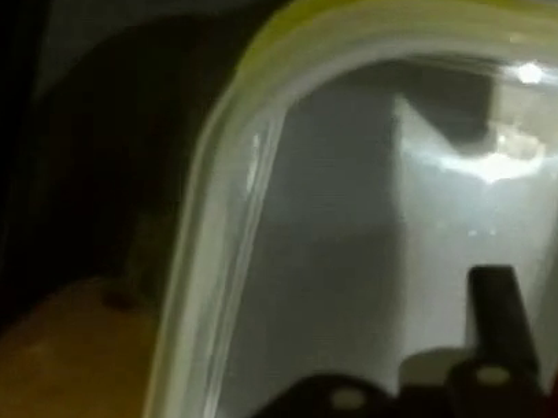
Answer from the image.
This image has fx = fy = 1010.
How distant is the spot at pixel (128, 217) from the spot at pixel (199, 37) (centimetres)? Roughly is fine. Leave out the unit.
4
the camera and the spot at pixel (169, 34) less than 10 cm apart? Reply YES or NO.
NO
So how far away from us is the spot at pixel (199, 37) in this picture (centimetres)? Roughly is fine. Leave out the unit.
21
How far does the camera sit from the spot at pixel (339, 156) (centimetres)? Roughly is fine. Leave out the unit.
22
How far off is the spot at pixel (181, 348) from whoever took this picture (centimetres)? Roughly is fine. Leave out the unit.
18
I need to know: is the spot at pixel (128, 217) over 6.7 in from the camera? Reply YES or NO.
YES
